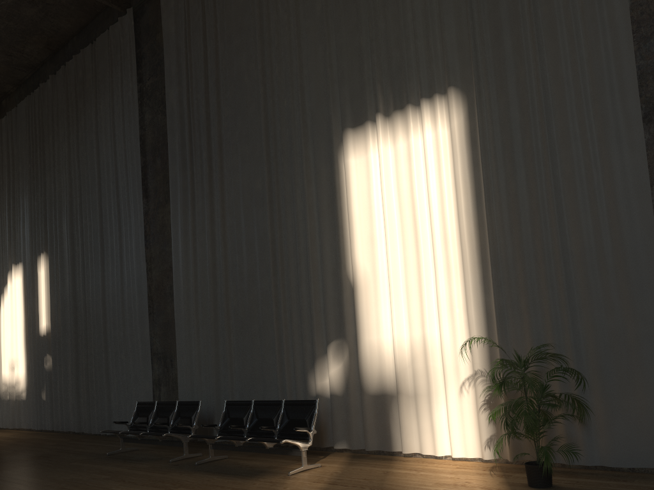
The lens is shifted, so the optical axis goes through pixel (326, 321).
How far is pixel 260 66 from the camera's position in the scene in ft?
28.8

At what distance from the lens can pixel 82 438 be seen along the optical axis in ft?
39.9

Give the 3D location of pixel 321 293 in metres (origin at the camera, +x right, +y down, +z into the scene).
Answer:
(-0.08, -0.40, 8.07)

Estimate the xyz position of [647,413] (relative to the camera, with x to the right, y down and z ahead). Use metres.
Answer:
(3.05, 0.88, 5.33)

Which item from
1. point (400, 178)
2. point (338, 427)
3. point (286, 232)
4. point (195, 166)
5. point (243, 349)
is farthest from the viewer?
point (195, 166)

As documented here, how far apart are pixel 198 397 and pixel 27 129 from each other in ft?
31.4

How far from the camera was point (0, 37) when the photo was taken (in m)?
13.1

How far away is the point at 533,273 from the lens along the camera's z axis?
6.03 meters

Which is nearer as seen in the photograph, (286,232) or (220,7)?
(286,232)

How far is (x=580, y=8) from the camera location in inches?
227

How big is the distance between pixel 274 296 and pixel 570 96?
472cm

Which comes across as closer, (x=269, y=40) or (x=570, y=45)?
(x=570, y=45)

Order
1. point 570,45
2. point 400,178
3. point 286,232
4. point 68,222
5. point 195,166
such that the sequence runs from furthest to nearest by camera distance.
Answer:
1. point 68,222
2. point 195,166
3. point 286,232
4. point 400,178
5. point 570,45

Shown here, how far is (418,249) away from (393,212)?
2.15 feet

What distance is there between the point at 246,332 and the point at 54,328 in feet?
22.5

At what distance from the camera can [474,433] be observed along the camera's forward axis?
6.48 metres

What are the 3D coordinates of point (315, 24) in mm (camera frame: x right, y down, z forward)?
(-171, -4288, 8115)

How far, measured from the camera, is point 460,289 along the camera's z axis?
21.7ft

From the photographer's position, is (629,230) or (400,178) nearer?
(629,230)

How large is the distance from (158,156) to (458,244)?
6.90m

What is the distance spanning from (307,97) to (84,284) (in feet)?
23.4

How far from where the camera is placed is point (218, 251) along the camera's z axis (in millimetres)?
9512

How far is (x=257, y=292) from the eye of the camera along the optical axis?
29.1 feet
